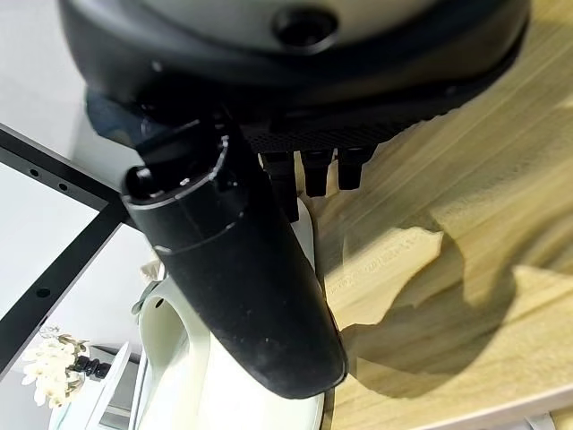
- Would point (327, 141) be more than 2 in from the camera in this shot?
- Yes
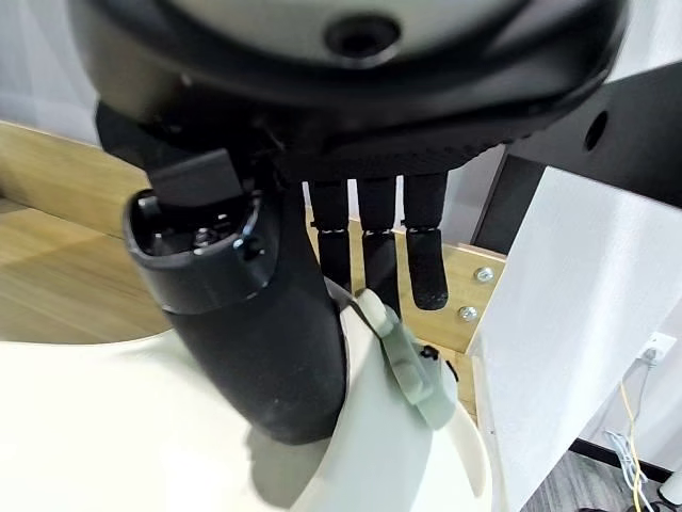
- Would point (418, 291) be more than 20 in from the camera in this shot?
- No
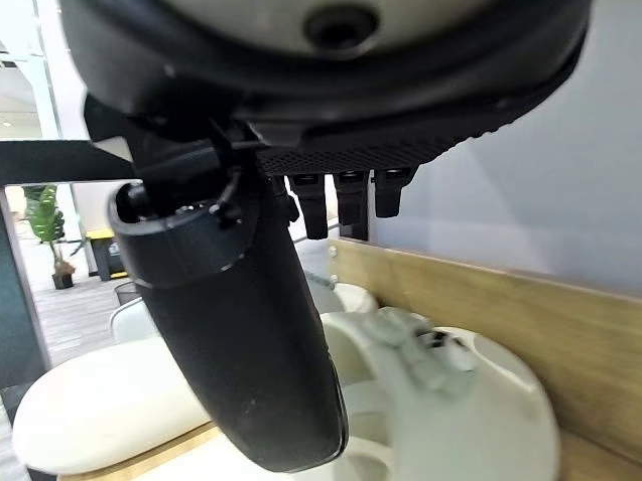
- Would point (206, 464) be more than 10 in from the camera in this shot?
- No
